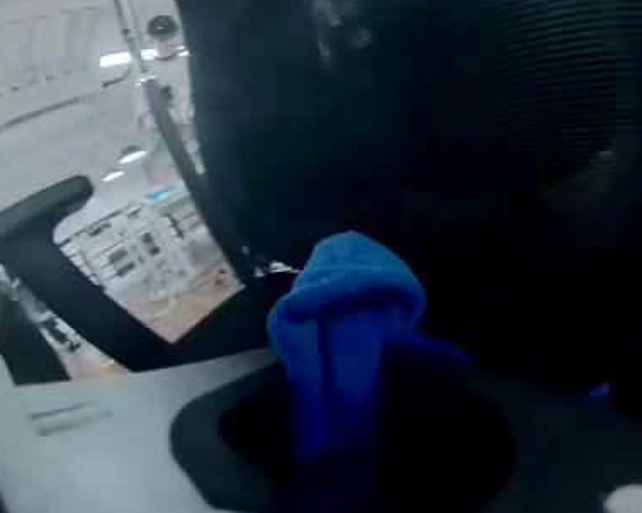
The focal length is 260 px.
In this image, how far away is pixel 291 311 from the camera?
8.7 centimetres

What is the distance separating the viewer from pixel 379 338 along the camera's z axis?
89 millimetres

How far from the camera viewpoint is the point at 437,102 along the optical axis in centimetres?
11.9

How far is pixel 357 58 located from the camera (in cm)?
13.1

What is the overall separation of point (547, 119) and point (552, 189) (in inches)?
1.52

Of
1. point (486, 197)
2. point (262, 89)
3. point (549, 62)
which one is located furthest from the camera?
point (262, 89)

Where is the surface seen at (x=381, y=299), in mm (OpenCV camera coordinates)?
(21, 16, 90)

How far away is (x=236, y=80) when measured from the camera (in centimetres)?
19.9

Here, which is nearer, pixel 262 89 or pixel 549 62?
pixel 549 62

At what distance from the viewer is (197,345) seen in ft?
0.907

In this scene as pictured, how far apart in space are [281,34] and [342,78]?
0.228 ft

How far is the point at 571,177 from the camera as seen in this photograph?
9.6cm

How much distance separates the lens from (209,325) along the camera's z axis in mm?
301

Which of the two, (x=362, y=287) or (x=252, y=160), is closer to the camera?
(x=362, y=287)

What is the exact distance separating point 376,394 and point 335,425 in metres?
0.018

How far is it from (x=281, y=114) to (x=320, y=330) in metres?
0.174

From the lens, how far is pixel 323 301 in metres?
0.086

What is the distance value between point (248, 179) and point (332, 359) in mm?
209

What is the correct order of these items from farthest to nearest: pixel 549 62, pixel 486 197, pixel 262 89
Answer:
pixel 262 89 → pixel 486 197 → pixel 549 62

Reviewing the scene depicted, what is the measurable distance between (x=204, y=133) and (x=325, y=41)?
18.2cm

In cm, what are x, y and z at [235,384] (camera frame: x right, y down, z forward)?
(-2.5, 3.7, 7.1)

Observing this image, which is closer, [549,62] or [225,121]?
[549,62]

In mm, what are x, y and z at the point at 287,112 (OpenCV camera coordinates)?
(-28, -112, 182)
